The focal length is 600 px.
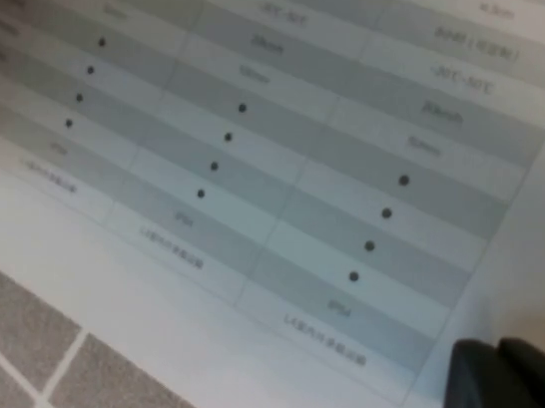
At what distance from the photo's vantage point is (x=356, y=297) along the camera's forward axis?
136 millimetres

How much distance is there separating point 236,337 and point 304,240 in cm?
3.0

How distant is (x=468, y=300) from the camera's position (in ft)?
0.423

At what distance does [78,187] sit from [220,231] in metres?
0.044

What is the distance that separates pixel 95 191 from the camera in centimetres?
16.2

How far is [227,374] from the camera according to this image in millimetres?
146

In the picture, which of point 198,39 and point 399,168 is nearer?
point 399,168

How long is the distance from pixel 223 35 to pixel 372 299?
0.077 metres

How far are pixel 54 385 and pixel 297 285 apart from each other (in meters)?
0.082

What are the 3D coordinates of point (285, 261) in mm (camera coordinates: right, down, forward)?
(3, 14, 142)

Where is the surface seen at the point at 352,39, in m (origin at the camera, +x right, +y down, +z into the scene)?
(0.019, -0.039, 0.146)

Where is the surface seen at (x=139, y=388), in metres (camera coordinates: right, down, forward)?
(-0.036, 0.050, 0.160)

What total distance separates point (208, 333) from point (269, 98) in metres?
0.060

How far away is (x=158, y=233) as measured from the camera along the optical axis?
0.506 ft

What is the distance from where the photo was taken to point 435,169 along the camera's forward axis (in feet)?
0.438

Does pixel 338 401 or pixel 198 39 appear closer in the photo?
pixel 338 401

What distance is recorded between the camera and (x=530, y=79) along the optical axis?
13.3 centimetres

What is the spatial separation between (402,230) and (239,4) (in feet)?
0.236

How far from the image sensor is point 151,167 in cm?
15.6

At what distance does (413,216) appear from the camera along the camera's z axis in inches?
5.27
